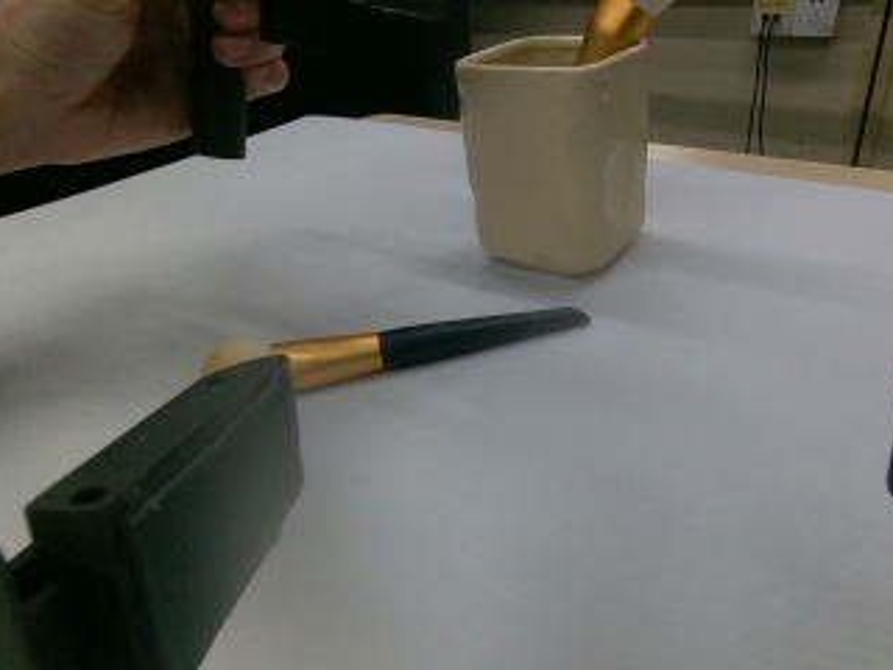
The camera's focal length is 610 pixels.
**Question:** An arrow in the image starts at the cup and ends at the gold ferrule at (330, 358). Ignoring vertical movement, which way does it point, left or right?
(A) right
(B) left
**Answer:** B

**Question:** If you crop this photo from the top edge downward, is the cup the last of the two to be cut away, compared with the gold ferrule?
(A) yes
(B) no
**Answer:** B

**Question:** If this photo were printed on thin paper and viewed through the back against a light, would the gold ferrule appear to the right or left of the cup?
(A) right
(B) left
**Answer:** A

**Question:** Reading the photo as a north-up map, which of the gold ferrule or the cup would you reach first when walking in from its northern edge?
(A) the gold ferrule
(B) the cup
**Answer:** B

